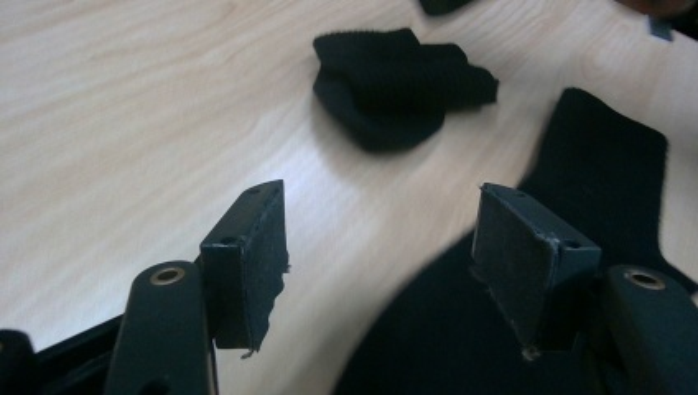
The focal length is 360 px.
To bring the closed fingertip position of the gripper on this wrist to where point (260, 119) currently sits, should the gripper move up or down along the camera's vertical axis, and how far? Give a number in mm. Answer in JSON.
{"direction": "up", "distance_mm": 48}

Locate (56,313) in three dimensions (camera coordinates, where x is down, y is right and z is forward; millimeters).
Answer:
(42, -104, 127)

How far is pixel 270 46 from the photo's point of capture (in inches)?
8.91

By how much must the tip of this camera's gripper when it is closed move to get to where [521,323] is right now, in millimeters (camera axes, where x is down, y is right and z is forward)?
(22, 29, -32)

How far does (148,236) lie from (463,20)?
275mm

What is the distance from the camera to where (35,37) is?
0.200m

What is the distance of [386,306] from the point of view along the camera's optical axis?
0.483 ft

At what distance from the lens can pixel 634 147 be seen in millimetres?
221

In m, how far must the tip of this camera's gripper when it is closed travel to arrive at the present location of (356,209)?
0.059

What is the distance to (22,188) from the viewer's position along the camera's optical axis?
15.0 centimetres

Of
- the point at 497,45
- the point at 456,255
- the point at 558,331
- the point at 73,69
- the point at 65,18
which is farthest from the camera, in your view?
the point at 497,45

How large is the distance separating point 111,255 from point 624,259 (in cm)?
23.5

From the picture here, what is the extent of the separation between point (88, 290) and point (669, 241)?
28.0 centimetres

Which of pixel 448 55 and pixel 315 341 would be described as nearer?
pixel 315 341

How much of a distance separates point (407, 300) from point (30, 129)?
191 mm

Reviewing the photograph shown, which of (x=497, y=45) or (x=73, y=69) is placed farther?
(x=497, y=45)

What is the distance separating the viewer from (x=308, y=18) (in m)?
0.250

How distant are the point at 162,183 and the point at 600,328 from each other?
165 mm

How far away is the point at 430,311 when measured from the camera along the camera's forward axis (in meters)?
0.148

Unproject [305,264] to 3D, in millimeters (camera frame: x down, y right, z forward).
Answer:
(29, -18, 152)

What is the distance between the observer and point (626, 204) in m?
0.195

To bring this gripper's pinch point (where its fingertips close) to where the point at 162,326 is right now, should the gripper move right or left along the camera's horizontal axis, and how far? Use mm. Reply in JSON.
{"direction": "left", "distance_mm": 39}

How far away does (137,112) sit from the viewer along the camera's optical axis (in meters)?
0.181

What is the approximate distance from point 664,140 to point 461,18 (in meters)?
0.167

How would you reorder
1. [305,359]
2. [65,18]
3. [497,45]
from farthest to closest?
[497,45]
[65,18]
[305,359]

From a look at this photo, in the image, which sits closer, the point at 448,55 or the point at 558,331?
the point at 558,331

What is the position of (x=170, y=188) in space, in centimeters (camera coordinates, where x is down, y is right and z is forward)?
(-0.4, -8.0, 16.1)
